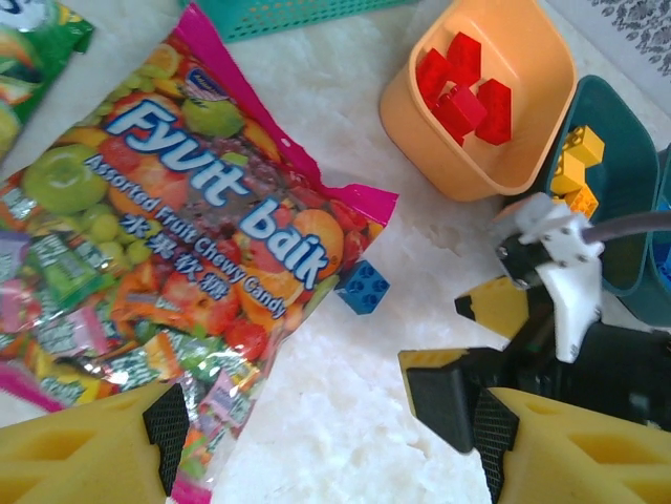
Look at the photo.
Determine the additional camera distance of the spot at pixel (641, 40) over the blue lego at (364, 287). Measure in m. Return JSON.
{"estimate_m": 0.272}

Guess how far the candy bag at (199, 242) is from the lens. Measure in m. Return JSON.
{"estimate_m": 0.240}

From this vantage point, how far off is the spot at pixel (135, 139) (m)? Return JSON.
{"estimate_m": 0.241}

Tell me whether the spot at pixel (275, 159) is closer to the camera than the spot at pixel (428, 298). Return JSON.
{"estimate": true}

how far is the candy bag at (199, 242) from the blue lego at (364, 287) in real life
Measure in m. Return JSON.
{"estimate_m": 0.138}

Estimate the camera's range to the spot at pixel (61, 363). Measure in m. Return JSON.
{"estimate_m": 0.214}

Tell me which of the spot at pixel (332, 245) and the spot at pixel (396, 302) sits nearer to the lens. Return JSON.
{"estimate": "spot at pixel (332, 245)"}

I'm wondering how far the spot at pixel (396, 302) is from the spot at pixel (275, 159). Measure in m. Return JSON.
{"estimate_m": 0.167}

